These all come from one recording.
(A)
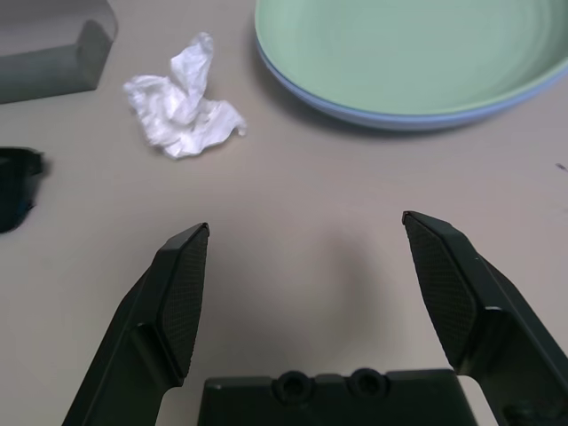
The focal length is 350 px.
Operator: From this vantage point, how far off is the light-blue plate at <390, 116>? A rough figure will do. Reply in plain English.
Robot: 18 centimetres, roughly.
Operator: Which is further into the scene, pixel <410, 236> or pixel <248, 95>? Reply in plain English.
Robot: Pixel <248, 95>.
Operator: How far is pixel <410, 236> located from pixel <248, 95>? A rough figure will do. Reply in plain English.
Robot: 16 centimetres or so.
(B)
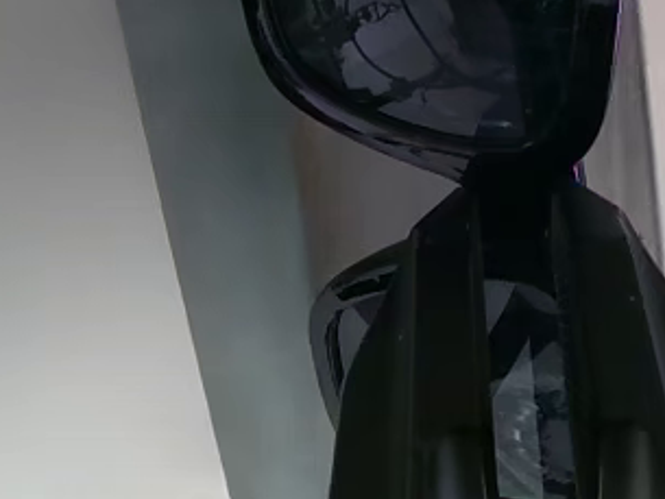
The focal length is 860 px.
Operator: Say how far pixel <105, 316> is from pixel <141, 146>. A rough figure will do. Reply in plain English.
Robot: Around 3 centimetres.
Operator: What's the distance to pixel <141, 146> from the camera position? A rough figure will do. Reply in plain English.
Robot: About 17 centimetres from the camera.
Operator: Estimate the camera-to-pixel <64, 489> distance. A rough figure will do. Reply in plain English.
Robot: Depth: 18 centimetres.
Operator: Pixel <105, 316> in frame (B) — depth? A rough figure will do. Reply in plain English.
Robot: Roughly 18 centimetres from the viewpoint.
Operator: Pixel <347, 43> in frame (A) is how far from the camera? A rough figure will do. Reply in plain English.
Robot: About 24 centimetres from the camera.
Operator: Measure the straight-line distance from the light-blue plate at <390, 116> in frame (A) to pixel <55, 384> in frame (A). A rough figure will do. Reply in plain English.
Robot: ~21 centimetres
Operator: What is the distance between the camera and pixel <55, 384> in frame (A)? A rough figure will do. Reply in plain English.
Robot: Approximately 16 centimetres.
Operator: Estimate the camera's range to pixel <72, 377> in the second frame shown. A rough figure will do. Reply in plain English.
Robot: That's 18 centimetres.
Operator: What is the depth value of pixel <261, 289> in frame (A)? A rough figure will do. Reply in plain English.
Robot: I'd say 17 centimetres.
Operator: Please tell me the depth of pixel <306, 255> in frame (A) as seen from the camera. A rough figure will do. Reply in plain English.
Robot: Estimated at 17 centimetres.
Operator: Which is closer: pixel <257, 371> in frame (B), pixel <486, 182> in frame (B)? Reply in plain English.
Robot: Pixel <486, 182> in frame (B), it seems.
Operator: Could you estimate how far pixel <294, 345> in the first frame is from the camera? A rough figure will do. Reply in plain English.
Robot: The camera is 15 centimetres from pixel <294, 345> in the first frame.
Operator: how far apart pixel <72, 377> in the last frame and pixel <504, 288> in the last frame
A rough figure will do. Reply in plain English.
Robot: Close to 9 centimetres.
